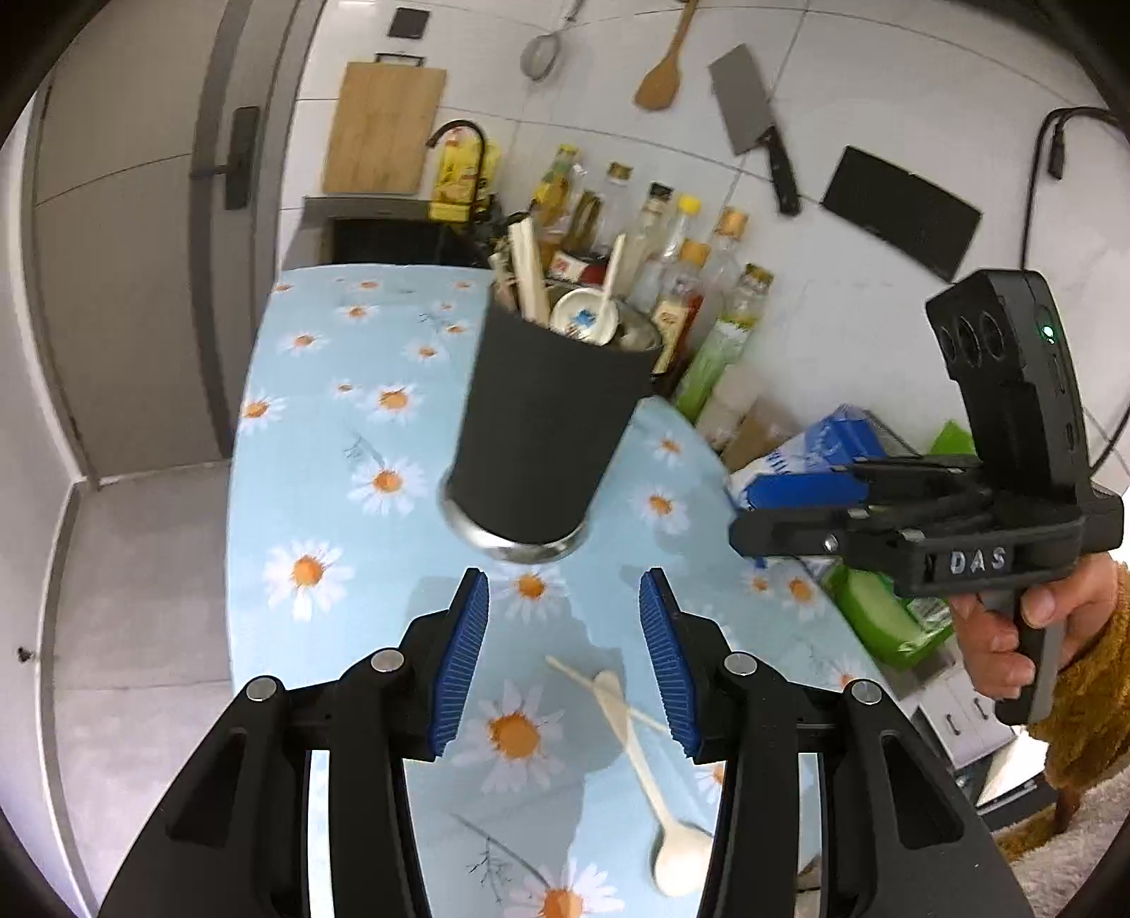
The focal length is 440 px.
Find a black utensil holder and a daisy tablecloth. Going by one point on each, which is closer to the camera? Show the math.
Black utensil holder: pixel (544, 431), depth ≈ 23.6 cm
Daisy tablecloth: pixel (318, 437), depth ≈ 32.1 cm
Comparison: 23.6 < 32.1
Closer to the camera: black utensil holder
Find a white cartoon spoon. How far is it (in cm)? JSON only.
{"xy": [585, 318], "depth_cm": 28.7}
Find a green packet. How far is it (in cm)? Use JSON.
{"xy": [884, 620], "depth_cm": 31.3}
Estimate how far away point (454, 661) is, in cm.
8.6
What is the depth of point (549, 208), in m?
0.635
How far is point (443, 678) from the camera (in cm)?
7.7
